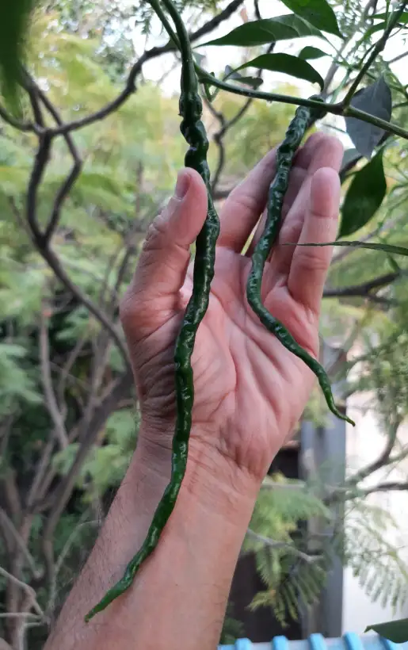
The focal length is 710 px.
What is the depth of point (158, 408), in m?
0.403
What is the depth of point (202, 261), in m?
0.326
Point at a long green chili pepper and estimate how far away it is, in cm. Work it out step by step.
Pixel: (268, 245)
Edges: (299, 107), (337, 416)
Size in pixels = √((337 − 299)² + (416 − 107)²) = 311 px
Actual size ≈ 16.5 cm
Depth = focal length × actual size ÷ size in pixels = 710 × 16.5 ÷ 311 = 37.7 cm
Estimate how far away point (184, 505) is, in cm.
38.7
